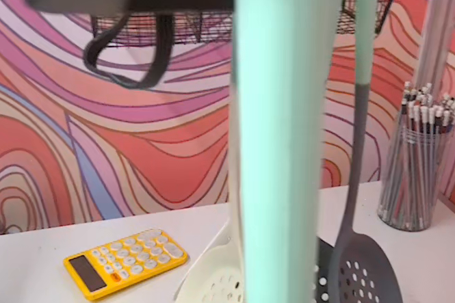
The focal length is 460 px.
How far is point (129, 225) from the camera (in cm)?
69.0
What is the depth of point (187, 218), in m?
0.71
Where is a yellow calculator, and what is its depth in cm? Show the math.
Pixel: (112, 267)
Endpoints: (75, 282), (173, 240)
Span in pixels = √((173 − 75)² + (282 − 240)²) = 107 px
Actual span ≈ 13.5 cm
Distance = focal length × actual span ÷ span in pixels = 460 × 13.5 ÷ 107 = 58.0 cm
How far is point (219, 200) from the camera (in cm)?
82.0
